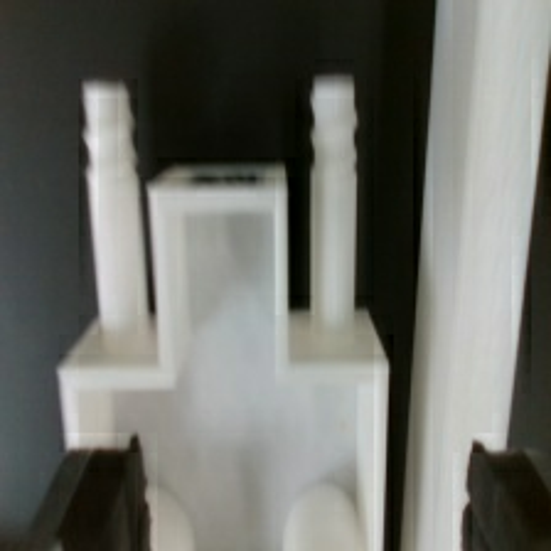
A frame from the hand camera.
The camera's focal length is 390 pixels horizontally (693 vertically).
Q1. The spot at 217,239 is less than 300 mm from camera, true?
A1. yes

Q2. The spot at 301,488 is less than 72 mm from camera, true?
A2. no

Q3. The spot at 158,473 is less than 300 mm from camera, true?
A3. yes

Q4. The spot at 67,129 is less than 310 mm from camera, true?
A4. yes

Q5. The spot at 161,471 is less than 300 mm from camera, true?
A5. yes

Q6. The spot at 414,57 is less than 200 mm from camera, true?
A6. yes

